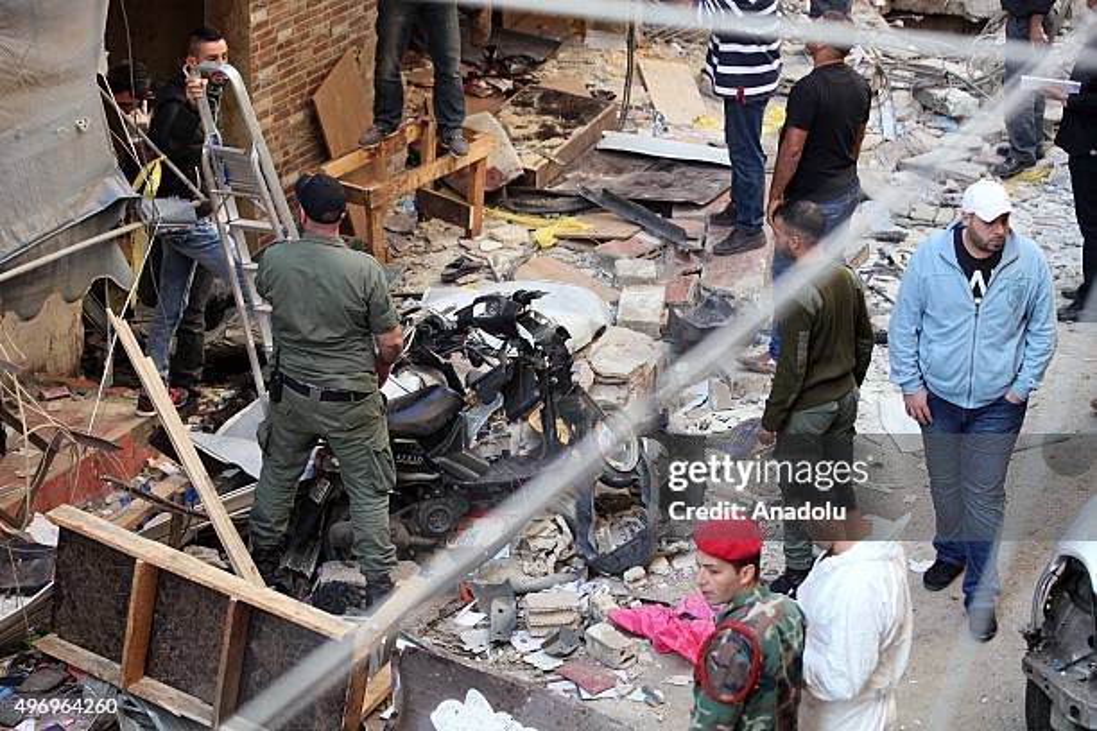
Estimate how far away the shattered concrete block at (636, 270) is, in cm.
1128.9
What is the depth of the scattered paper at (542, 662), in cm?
767.2
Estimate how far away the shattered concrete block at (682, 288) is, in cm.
1107.8
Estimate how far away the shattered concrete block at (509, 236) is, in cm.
1204.7
